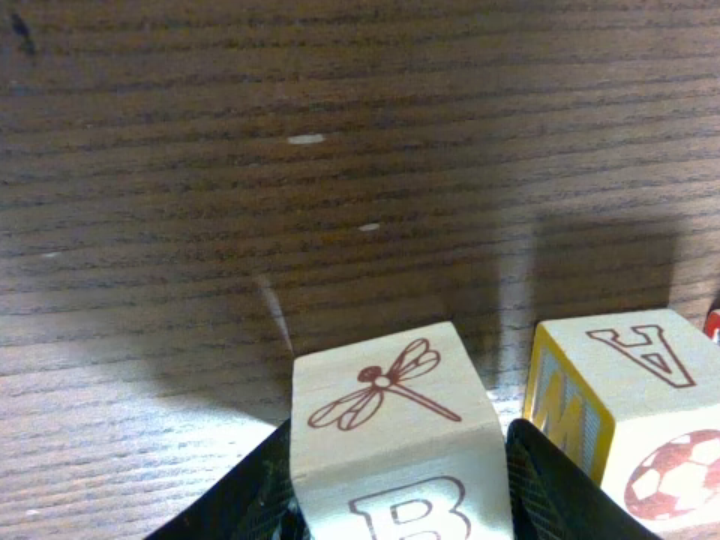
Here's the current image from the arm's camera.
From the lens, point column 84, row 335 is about 8.8 centimetres away.
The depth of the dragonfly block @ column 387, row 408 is 7.6 centimetres.
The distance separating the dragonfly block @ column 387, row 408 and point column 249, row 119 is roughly 4.9 centimetres.
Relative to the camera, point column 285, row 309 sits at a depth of 9.0 centimetres.
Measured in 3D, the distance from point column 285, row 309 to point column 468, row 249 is 3.5 centimetres.
